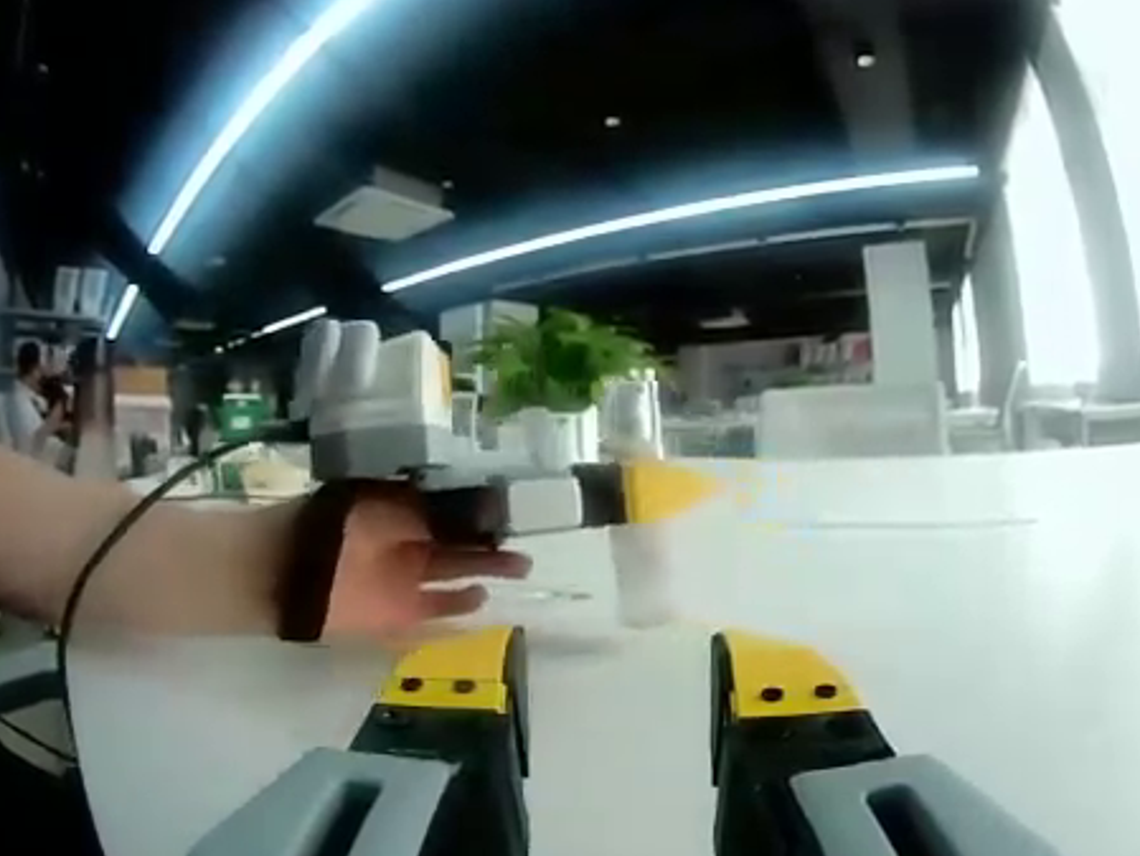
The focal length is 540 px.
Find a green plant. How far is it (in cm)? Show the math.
Pixel: (549, 361)
Edge pixels: (492, 381), (633, 337)
Size in pixels = sqrt((633 - 492)^2 + (381 - 337)^2) = 148 px
Physical size: about 27.2 cm
Depth = focal length * physical size / size in pixels = 540 * 27.2 / 148 = 99.2 cm
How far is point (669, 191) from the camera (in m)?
3.84
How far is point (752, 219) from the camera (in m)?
4.25
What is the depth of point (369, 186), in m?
3.21
